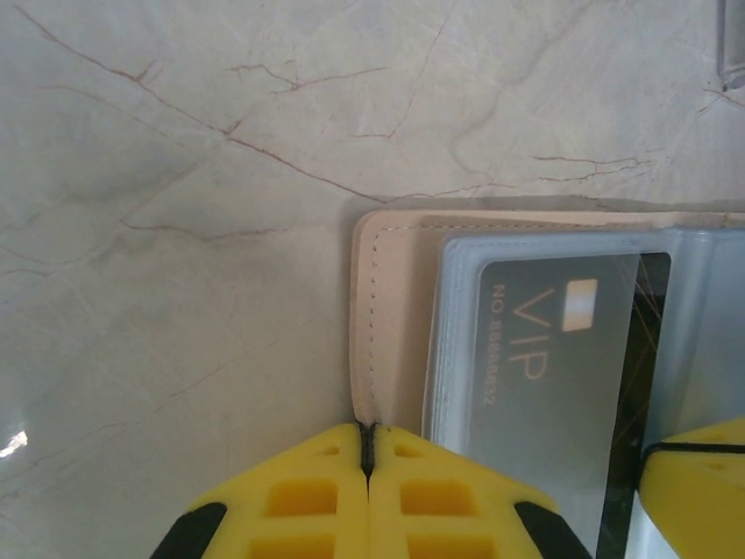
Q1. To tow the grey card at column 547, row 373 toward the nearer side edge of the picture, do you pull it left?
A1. no

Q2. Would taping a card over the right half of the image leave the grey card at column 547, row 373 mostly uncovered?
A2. no

